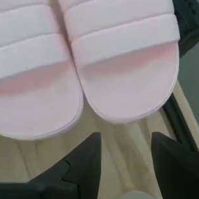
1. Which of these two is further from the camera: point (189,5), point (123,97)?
point (189,5)
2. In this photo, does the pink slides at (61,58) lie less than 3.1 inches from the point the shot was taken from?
nope
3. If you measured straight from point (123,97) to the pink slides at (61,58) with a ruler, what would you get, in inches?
2.4 inches
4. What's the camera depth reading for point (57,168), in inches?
2.6 inches
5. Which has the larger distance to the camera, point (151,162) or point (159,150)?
point (151,162)
